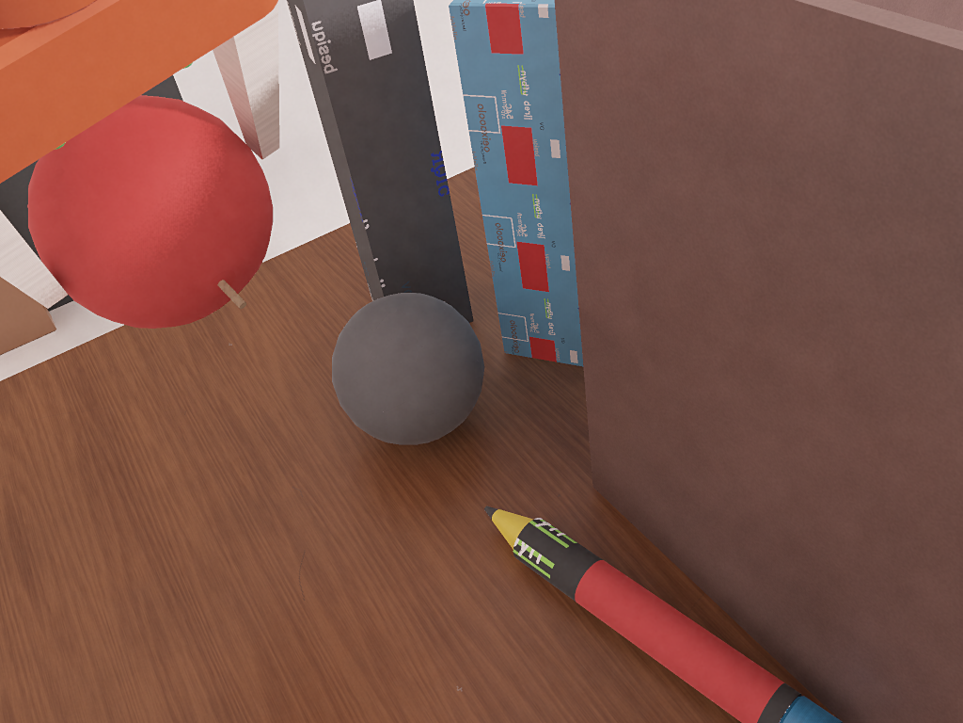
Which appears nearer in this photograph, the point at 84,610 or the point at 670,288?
the point at 670,288

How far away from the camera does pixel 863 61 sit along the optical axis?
0.519 feet

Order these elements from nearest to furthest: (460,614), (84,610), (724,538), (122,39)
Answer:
1. (122,39)
2. (724,538)
3. (460,614)
4. (84,610)

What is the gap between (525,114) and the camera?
333 millimetres

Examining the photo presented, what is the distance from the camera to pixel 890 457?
0.664 ft

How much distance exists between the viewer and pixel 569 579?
12.42 inches

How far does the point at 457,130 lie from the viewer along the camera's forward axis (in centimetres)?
188.0

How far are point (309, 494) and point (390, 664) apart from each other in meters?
0.093

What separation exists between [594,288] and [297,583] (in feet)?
0.561

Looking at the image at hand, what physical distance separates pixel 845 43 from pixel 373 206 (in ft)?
0.836

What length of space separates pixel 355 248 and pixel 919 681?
37.4 centimetres

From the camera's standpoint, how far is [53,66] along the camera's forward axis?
171 millimetres

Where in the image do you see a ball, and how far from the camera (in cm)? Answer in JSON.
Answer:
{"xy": [407, 368], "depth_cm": 34.9}

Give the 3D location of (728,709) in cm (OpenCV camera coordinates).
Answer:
(7.9, 11.1, 27.9)

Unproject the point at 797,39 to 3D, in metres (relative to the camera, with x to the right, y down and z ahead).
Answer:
(0.061, -0.062, 0.168)

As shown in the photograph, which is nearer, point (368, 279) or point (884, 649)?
point (884, 649)

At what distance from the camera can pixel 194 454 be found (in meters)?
0.410

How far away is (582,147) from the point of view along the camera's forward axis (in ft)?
0.817
